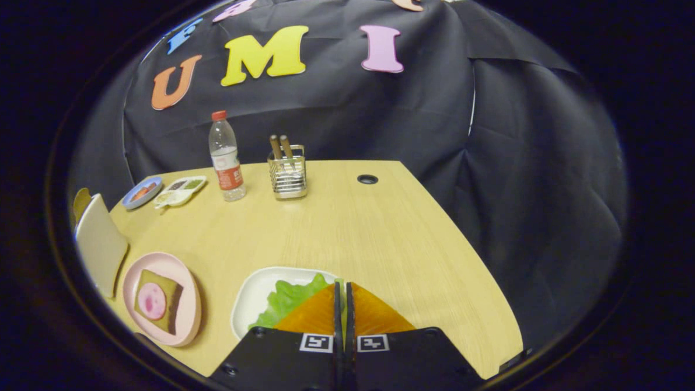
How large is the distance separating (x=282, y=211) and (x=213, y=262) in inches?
7.40

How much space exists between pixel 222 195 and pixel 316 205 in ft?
0.79

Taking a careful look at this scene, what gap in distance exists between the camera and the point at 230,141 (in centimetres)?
33.9

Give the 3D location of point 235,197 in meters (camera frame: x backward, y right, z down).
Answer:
(-0.399, -0.273, 0.003)

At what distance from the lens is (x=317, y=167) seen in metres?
0.59

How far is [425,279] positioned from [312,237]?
0.20 meters

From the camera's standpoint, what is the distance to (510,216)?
480mm

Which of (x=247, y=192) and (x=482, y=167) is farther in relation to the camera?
(x=482, y=167)

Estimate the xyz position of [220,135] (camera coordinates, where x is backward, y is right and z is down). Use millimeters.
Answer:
(-314, -271, -150)

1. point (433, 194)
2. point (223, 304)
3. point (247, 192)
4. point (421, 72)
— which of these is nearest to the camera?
point (223, 304)

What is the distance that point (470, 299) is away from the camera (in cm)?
18.8

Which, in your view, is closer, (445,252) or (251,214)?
(445,252)

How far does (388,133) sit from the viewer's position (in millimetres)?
740

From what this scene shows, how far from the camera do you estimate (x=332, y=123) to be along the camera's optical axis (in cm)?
69.3

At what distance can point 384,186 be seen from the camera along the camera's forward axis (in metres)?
0.49

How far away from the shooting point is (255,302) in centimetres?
18.0

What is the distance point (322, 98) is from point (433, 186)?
676 millimetres

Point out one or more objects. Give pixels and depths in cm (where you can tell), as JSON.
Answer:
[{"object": "water bottle", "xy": [226, 159]}, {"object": "leafy greens", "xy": [292, 300]}, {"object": "round ham slice", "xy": [151, 300]}, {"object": "metal utensil holder", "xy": [289, 174], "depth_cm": 39.5}, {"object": "bread slice", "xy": [81, 203]}, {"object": "pink plate", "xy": [190, 319]}]
